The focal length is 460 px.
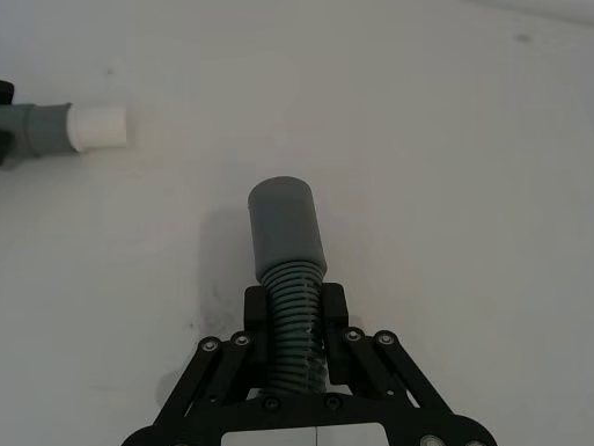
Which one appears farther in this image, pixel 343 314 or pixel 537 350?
pixel 537 350

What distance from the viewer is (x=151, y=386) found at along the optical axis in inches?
6.44

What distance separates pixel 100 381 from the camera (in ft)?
0.54

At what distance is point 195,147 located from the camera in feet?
0.77

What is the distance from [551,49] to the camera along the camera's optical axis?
1.007 feet

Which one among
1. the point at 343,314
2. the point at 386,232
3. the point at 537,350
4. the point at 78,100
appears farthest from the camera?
the point at 78,100

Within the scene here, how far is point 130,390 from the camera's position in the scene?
0.16 m

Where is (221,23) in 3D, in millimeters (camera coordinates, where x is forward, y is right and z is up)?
(301, -51, 135)

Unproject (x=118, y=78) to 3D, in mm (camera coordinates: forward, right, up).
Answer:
(264, -107, 87)

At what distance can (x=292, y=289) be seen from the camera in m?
0.16

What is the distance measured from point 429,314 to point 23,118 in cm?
20.7

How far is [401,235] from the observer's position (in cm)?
21.1

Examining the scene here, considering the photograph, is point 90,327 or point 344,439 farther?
point 90,327

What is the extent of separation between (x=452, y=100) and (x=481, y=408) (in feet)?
0.57

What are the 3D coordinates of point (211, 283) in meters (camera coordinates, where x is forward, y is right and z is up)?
(0.189, -0.036, -0.025)

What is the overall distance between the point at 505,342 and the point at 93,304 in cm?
16.4

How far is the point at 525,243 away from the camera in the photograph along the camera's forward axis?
0.691 ft

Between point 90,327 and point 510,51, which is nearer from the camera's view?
point 90,327

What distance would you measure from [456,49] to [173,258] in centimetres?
23.1

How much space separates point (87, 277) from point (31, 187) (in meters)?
0.06

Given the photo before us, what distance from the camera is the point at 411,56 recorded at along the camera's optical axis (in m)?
0.29

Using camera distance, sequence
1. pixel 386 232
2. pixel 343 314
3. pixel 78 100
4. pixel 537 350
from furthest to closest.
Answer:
pixel 78 100, pixel 386 232, pixel 537 350, pixel 343 314

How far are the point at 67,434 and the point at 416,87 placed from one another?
24.7cm
